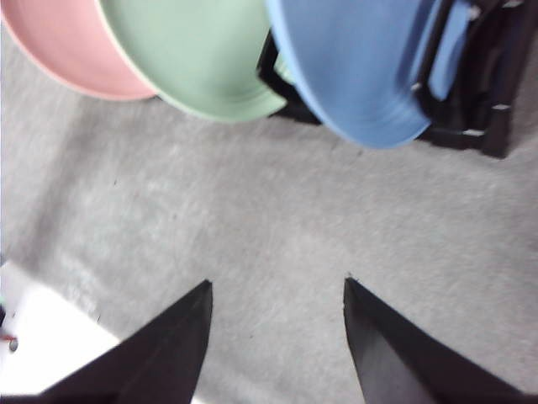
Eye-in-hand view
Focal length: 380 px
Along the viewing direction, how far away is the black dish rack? In camera coordinates, the black dish rack has a depth of 10.5 inches.
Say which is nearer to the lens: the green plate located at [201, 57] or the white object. Depth-wise, of the green plate located at [201, 57] and the white object, the nearer is the green plate.
